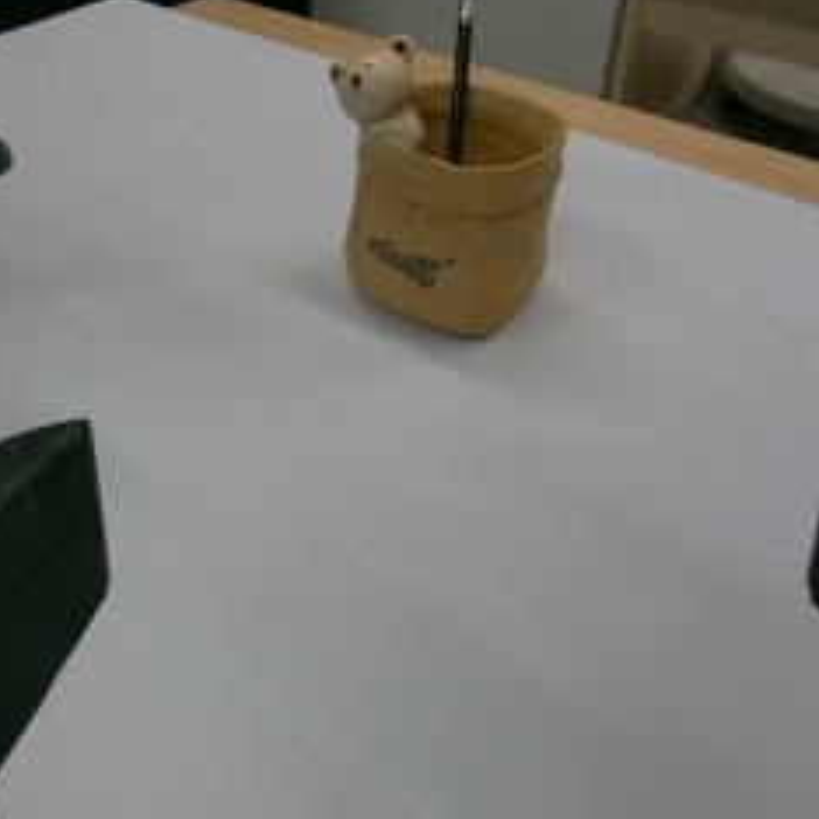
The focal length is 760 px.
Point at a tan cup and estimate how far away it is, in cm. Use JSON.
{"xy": [446, 229], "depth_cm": 27.6}
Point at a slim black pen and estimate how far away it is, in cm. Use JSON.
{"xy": [456, 113], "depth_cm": 30.1}
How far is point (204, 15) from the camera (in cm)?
64.1
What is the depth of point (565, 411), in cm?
28.2
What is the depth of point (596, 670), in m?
0.21
